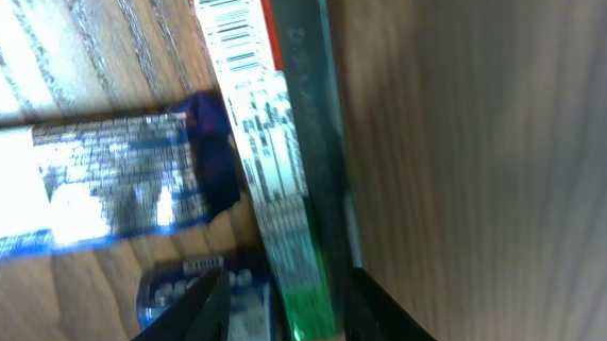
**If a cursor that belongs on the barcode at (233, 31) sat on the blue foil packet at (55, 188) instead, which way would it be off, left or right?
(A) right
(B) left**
B

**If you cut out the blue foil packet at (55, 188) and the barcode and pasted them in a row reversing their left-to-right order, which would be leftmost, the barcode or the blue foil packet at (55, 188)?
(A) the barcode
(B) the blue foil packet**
A

